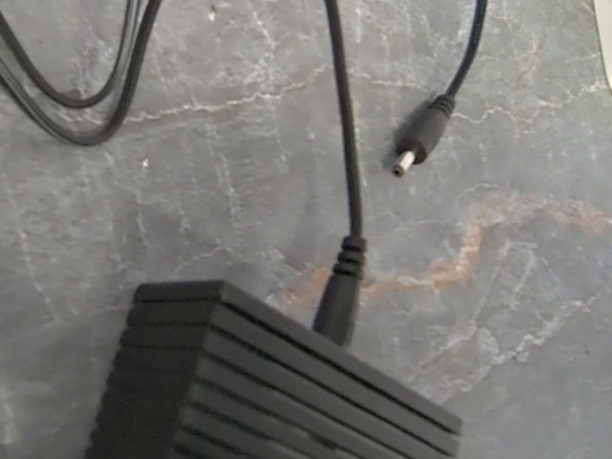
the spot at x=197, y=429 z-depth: 93 millimeters.
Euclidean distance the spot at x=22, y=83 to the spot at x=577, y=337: 200 millimeters.
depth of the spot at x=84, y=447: 108 millimeters.
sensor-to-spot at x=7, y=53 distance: 106 millimeters.
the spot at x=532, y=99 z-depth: 242 millimeters.
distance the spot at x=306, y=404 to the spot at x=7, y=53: 79 millimeters.
